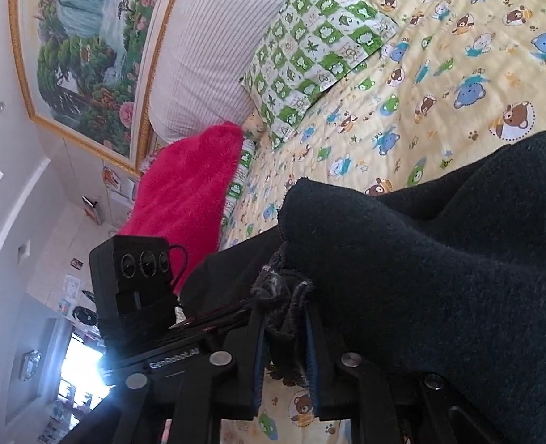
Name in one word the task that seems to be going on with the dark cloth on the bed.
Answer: Folding
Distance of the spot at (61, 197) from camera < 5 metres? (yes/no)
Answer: Yes.
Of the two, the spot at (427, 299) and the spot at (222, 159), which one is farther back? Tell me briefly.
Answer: That would be the spot at (222, 159).
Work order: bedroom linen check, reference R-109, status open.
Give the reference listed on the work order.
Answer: The work order's reference is R-109.
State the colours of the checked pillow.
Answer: Green and white
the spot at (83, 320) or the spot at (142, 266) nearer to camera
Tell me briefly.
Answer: The spot at (142, 266) is in front.
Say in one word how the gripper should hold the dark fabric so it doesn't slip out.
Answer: Firmly
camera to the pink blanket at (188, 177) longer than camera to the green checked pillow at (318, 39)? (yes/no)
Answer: Yes.
